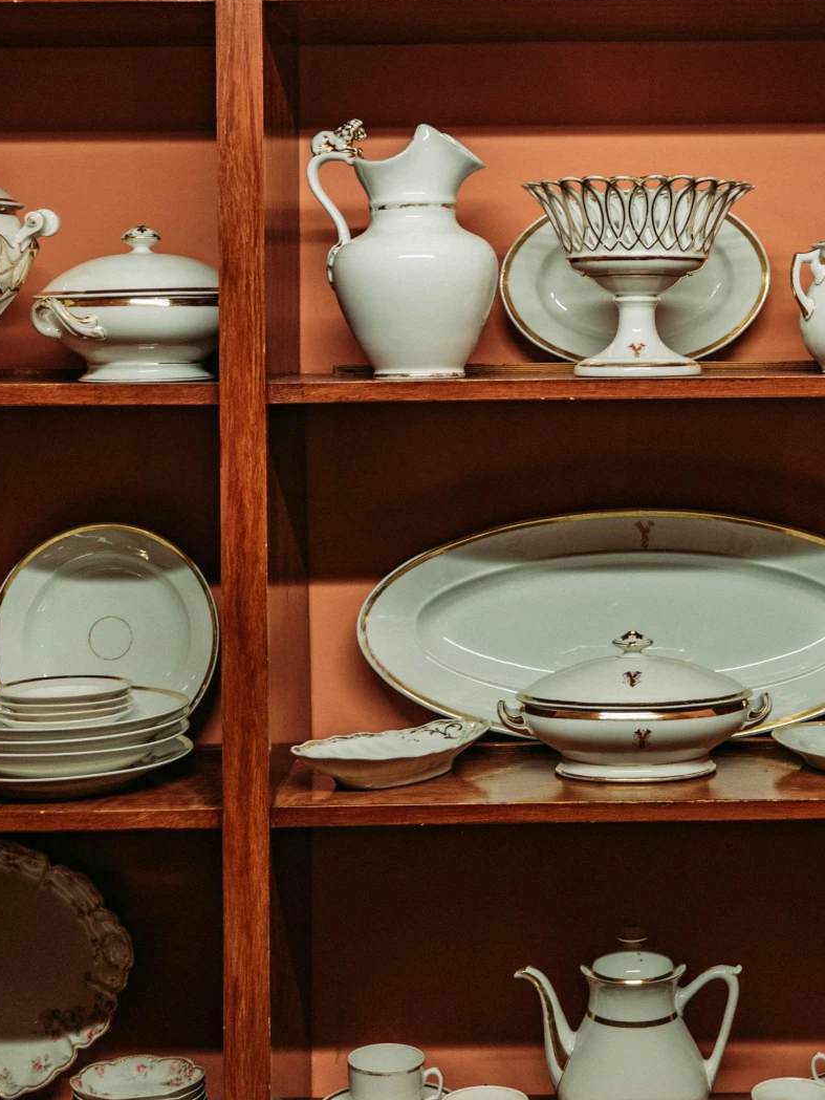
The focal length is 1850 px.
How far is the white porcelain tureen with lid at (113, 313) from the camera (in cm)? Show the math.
Edge pixels: (31, 305), (218, 304)
Actual size ≈ 19.8 cm
Size in pixels = √((218 - 31)² + (305 - 304)²) = 187 px
Distance = focal length · actual size / size in pixels = 1850 · 19.8 / 187 = 195.9 cm
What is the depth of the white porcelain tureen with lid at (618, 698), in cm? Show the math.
Edge pixels: (500, 715), (770, 694)
Actual size ≈ 28.6 cm
Size in pixels = √((770 - 500)² + (715 - 694)²) = 271 px
Distance = focal length · actual size / size in pixels = 1850 · 28.6 / 271 = 195.2 cm
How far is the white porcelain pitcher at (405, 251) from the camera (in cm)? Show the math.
Edge pixels: (358, 120), (397, 379)
Actual size ≈ 27.7 cm
Size in pixels = √((397 - 358)² + (379 - 120)²) = 262 px
Distance = focal length · actual size / size in pixels = 1850 · 27.7 / 262 = 195.6 cm
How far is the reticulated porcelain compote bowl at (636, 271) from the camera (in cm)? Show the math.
Edge pixels: (525, 184), (750, 184)
Actual size ≈ 23.6 cm
Size in pixels = 750 - 525 = 225 px
Distance = focal length · actual size / size in pixels = 1850 · 23.6 / 225 = 194.0 cm
